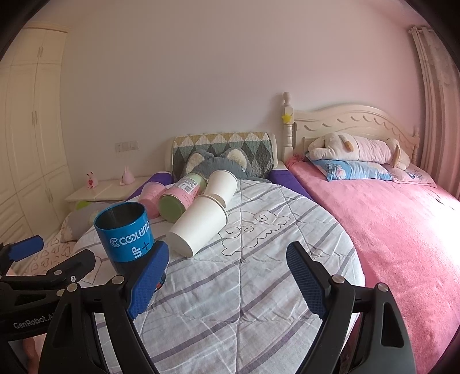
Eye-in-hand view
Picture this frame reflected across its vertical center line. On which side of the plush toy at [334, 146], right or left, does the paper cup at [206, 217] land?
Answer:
Right
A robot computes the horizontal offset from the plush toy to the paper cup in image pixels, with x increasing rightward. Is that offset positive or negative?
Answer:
Negative
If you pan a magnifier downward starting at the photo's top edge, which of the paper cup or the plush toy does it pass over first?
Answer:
The plush toy
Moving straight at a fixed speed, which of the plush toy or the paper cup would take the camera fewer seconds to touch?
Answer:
The paper cup
